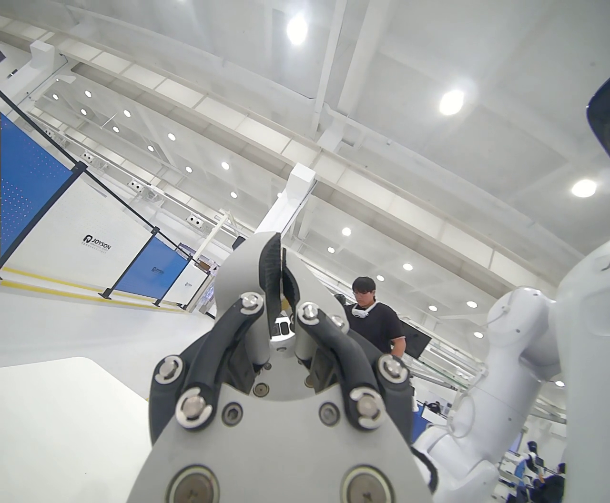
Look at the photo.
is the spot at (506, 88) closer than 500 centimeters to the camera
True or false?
True.
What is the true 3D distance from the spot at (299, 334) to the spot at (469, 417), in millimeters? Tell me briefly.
Going straight from the spot at (299, 334) to the spot at (469, 417) covers 599 millimeters.
